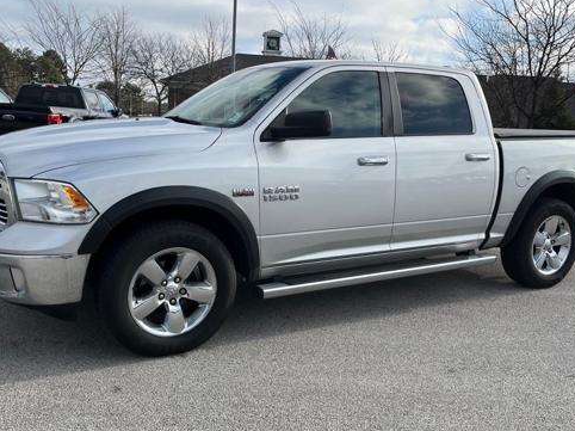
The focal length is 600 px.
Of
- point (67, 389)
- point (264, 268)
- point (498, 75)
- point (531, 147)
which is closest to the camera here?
point (67, 389)

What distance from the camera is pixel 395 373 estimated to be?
366 centimetres

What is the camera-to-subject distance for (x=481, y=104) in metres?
5.08

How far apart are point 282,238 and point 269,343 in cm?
73

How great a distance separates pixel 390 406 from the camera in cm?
323

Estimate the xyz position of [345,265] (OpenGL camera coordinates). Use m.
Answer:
(0.43, -0.37, -4.40)

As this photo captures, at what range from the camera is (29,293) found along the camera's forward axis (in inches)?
133

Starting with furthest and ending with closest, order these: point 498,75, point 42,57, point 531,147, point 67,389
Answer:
1. point 42,57
2. point 498,75
3. point 531,147
4. point 67,389

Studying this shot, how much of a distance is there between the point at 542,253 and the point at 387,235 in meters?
1.89

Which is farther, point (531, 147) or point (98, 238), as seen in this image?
point (531, 147)

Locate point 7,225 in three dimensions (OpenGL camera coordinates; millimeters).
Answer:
(-1647, -56, -3520)

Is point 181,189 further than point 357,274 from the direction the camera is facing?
No

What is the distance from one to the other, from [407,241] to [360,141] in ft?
2.98

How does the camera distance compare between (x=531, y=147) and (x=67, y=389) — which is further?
(x=531, y=147)

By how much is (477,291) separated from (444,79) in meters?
1.94

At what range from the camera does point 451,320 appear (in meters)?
4.66

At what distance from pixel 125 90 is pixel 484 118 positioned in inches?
1092

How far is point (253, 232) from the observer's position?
390 cm

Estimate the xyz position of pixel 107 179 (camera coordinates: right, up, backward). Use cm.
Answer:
(-103, 20, -343)

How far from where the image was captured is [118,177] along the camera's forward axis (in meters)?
3.46

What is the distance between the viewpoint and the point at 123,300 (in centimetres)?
353

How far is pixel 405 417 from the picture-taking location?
3.12 m

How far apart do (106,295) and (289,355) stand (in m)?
1.23
